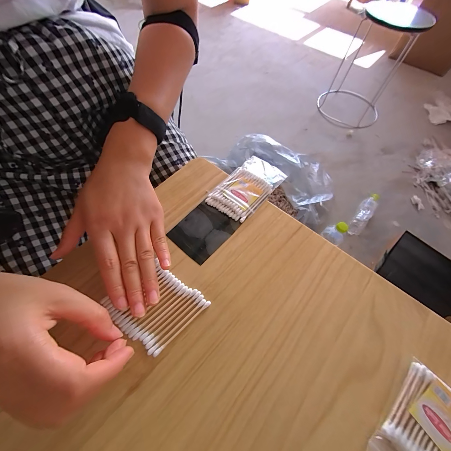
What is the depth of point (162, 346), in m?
0.219
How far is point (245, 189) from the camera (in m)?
0.307
